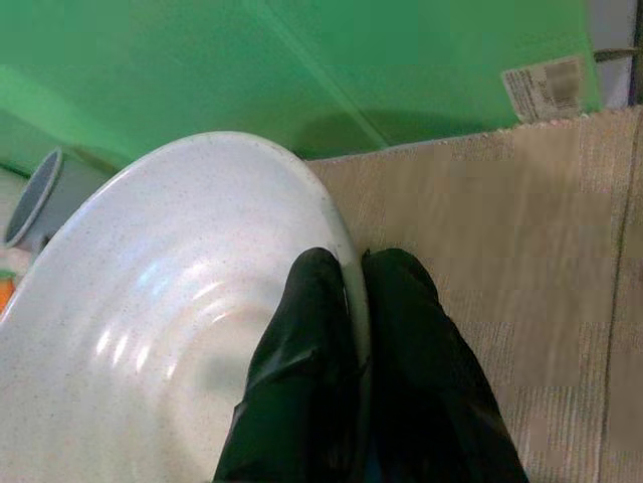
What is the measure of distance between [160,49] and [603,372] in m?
0.22

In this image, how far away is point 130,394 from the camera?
16.0 cm

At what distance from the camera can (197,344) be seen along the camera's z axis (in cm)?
16.0

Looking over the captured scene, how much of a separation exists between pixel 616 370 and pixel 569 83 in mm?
99

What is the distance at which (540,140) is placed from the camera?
0.491 feet

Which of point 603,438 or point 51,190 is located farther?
point 51,190

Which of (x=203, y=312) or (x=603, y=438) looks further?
(x=203, y=312)

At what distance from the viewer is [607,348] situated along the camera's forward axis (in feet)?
0.38

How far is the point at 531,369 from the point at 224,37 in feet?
0.58

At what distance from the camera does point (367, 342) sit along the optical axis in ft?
0.23

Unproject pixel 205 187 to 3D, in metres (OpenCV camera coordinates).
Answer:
(-0.043, -0.018, 0.149)

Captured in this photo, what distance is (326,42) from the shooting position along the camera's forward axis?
167 millimetres

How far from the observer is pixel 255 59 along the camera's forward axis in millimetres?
187

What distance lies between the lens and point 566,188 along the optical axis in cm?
13.8

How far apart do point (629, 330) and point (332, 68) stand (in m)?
0.14

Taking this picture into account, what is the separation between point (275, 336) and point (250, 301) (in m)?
0.08

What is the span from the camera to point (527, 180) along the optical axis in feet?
0.48

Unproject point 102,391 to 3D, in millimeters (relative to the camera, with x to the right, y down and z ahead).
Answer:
(-86, 61, 160)

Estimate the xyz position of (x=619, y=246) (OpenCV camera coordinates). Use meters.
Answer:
(0.092, 0.003, 0.125)

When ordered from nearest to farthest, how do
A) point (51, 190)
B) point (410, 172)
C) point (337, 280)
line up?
point (337, 280)
point (410, 172)
point (51, 190)

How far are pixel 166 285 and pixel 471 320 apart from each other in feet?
0.39

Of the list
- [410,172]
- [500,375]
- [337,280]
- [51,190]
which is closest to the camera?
[337,280]

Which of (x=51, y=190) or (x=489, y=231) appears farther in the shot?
(x=51, y=190)
